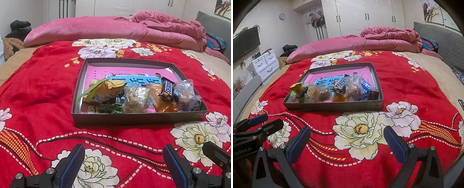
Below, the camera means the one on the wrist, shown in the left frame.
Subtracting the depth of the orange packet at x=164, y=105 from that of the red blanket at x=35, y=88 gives 1.7 inches.
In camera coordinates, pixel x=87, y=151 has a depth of 6.9 inches.
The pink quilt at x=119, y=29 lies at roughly 25.8 inches from the camera.
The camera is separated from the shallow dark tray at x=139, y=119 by 8.5 inches.
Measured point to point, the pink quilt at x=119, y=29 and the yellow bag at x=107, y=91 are 23.2 inches apart.
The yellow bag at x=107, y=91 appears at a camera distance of 8.2 inches.
